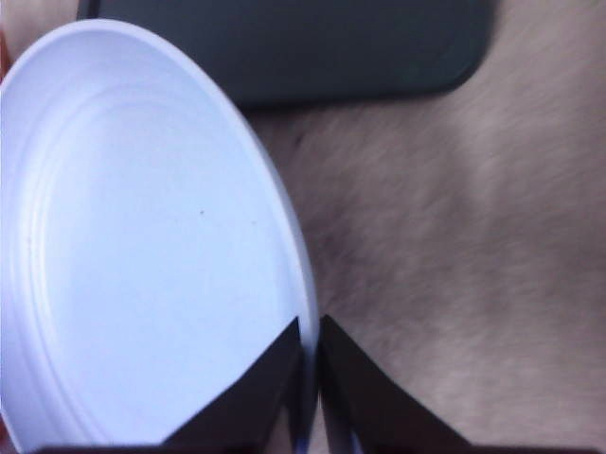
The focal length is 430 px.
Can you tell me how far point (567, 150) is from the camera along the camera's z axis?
16.5 centimetres

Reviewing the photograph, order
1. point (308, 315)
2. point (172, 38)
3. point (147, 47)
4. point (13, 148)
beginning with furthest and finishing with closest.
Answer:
1. point (172, 38)
2. point (13, 148)
3. point (147, 47)
4. point (308, 315)

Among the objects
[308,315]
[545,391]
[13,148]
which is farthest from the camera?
[13,148]

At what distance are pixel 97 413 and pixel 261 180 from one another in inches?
6.45

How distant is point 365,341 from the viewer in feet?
0.620

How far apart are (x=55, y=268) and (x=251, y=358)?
0.126m

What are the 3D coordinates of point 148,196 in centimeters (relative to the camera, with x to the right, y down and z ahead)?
(-6.3, -1.1, 16.5)

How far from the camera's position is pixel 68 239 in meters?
0.202

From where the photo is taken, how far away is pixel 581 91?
165mm

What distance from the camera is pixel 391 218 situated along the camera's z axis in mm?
192

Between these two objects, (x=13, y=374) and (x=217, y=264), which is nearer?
(x=217, y=264)

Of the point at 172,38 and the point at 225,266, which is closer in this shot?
the point at 225,266

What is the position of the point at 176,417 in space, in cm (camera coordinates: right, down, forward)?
(-5.4, 7.7, 17.2)

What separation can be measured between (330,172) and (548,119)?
0.094 m

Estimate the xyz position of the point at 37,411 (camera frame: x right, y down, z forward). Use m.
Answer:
(-0.130, 0.088, 0.204)

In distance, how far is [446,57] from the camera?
183 millimetres

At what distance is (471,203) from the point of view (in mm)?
178

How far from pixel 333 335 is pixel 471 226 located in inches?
3.71

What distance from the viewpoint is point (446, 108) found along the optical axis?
0.187 m

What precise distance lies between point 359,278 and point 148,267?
90mm

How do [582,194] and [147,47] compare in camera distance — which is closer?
[147,47]

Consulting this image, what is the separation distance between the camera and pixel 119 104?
6.34 inches

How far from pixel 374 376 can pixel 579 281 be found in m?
0.111
